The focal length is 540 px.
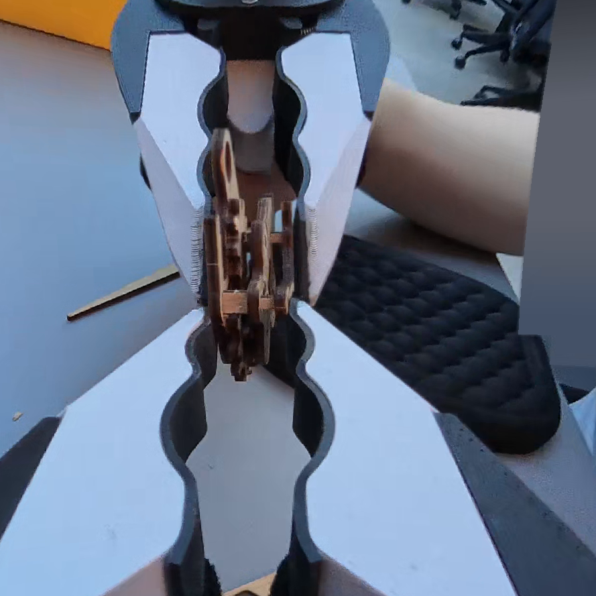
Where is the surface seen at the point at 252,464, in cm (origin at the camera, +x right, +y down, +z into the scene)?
(-2.1, 7.4, 22.6)

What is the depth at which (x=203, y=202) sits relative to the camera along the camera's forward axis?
0.505ft

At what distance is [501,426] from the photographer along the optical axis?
274 millimetres

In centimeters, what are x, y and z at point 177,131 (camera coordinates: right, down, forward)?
(-3.8, -4.9, 17.0)

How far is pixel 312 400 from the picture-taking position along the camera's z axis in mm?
100

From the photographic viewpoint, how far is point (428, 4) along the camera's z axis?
4473 mm

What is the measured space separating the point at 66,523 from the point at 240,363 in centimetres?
7.3

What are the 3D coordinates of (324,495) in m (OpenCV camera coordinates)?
(0.004, 0.030, 0.077)

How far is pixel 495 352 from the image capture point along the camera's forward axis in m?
0.314

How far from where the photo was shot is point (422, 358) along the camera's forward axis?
28.9cm

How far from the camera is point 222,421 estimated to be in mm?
238

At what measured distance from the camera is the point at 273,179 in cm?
24.0

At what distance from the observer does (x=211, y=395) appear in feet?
0.807
